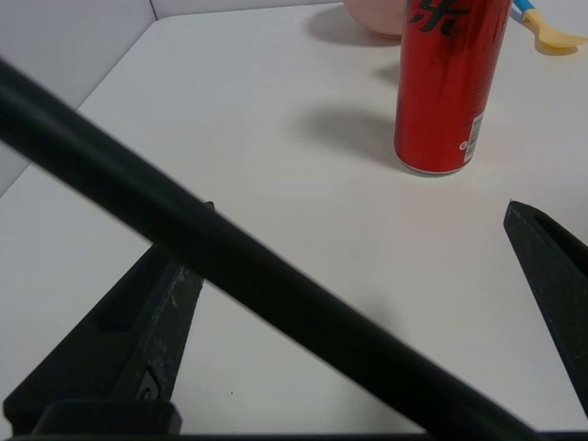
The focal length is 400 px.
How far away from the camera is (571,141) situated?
26.9 cm

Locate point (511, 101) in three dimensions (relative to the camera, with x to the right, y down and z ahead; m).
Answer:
(0.184, -0.100, 0.317)

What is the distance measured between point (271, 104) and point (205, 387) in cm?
25.6

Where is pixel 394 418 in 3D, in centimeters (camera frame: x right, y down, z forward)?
(4.2, 8.2, 16.0)

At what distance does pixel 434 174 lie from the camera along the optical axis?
26.4 cm

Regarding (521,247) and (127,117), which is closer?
(521,247)

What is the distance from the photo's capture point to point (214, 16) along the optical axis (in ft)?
1.840

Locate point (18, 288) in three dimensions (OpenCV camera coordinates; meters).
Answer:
(-0.160, 0.040, 0.243)

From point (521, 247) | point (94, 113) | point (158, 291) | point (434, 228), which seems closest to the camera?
point (158, 291)

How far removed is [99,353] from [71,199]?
26.2 centimetres

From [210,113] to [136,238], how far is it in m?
0.152

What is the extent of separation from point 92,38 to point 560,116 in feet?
1.519

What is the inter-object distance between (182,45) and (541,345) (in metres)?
0.491

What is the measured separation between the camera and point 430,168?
260mm

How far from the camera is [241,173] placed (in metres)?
0.293

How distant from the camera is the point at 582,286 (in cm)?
8.1

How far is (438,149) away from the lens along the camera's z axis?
249 mm

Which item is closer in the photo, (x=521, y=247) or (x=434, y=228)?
(x=521, y=247)

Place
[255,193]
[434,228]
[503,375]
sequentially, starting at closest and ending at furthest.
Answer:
[503,375] < [434,228] < [255,193]

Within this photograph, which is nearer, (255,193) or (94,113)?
(255,193)

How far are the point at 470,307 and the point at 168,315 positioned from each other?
15.6cm

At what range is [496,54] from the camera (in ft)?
0.714

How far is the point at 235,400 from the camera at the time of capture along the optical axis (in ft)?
0.576
